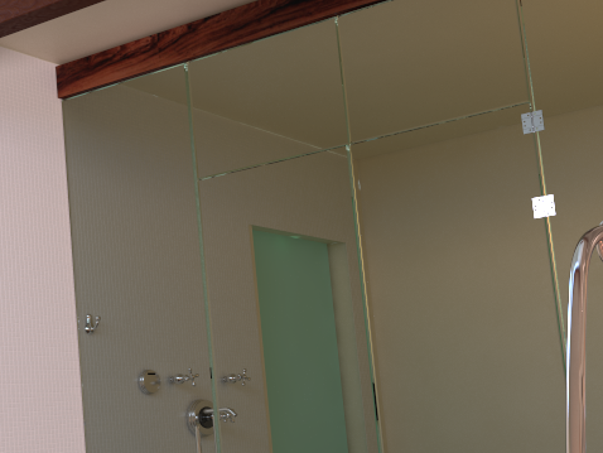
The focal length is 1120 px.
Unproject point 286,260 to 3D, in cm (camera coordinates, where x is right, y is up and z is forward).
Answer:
(-5, -12, 403)

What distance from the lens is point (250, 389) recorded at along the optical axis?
13.3 feet

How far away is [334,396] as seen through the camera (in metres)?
3.85

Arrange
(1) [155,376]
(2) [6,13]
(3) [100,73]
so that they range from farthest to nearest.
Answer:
(3) [100,73] > (1) [155,376] > (2) [6,13]

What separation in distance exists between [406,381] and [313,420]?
0.40m

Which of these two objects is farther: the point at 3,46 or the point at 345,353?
the point at 3,46

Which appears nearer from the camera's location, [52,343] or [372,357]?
[372,357]

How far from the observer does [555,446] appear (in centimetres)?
340

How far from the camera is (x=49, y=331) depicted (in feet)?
14.6

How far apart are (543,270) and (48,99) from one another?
228 centimetres

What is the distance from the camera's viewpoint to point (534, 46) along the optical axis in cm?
362

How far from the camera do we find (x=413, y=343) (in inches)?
146

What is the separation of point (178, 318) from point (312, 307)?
2.00ft

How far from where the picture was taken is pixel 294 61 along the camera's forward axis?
4.14 metres

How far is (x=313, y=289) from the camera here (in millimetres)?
3954

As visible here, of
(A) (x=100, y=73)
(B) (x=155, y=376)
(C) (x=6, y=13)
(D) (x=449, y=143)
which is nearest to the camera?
(C) (x=6, y=13)

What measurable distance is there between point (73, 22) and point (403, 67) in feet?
4.38

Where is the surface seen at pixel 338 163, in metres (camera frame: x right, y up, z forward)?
(0.13, 0.22, 3.97)

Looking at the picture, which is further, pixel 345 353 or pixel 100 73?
pixel 100 73

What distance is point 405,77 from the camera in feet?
12.7

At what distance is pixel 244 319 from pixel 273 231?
342 mm

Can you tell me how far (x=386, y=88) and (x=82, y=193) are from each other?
4.72ft

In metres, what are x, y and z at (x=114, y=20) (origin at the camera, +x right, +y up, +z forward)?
(-0.72, 0.78, 4.40)
